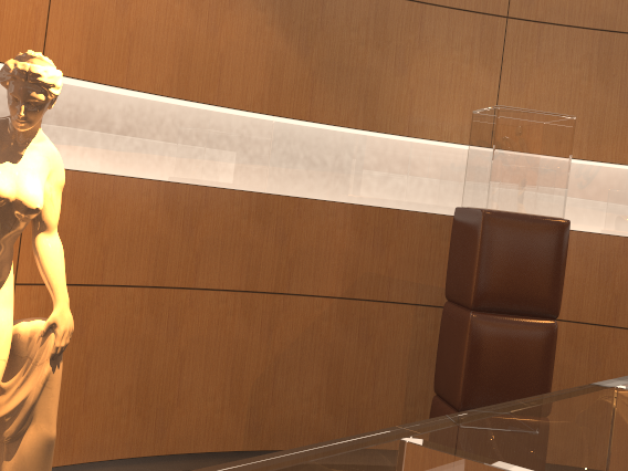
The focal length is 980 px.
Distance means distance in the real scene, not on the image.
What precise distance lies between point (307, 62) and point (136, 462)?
86.7 inches

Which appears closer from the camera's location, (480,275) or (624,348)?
(480,275)

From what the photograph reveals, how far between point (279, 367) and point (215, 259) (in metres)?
0.70

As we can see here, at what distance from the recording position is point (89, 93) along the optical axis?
4423mm

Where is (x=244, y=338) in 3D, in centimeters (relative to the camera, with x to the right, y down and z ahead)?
(-36, 53, 511)

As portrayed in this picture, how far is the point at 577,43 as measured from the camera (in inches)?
216

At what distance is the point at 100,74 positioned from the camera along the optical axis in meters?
4.45

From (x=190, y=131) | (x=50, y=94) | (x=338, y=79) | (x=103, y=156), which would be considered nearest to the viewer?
(x=50, y=94)

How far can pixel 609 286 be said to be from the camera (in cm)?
551

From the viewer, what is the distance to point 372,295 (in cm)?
538

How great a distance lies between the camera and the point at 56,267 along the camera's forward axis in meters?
3.56

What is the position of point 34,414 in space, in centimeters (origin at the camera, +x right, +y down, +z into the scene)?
(-99, 63, 355)

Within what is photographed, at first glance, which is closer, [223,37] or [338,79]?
[223,37]

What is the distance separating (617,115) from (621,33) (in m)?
0.47

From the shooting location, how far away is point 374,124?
5314mm

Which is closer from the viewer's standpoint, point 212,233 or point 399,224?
point 212,233

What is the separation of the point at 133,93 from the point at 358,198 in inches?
54.7

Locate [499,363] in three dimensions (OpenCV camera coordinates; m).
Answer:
(0.88, 0.60, 4.65)

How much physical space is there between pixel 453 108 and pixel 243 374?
6.07ft

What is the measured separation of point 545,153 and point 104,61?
6.94 feet

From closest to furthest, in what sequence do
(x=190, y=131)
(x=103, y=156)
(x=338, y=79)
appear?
(x=103, y=156)
(x=190, y=131)
(x=338, y=79)

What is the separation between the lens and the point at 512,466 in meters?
0.93

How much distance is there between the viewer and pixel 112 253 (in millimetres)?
4612
